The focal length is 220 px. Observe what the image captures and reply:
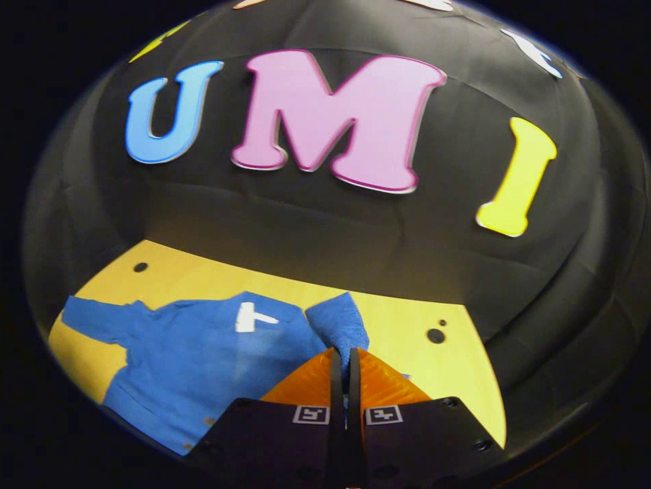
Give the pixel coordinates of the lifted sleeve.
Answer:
(340, 325)

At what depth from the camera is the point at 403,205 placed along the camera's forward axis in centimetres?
40.8

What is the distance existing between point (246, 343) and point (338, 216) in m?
0.35

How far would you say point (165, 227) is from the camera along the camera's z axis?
1.715 feet

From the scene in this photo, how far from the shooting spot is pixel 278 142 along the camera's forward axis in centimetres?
35.8

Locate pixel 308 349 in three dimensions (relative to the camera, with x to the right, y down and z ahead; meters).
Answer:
(-0.037, 0.233, 0.384)

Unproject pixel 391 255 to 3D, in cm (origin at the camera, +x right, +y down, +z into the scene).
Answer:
(15.4, 2.8, 49.1)

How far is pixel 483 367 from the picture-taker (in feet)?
1.13

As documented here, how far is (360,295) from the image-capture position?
588 millimetres

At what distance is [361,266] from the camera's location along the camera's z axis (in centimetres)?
52.8

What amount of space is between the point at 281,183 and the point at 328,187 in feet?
0.31

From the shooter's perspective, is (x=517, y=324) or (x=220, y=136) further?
(x=517, y=324)

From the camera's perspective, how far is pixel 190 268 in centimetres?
55.5

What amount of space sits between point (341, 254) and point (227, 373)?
381 mm

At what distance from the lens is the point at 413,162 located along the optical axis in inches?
13.74

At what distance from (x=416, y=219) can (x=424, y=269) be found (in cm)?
17.1

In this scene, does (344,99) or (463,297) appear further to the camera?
(463,297)

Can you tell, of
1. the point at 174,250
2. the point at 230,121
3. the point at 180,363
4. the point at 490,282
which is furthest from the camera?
the point at 174,250
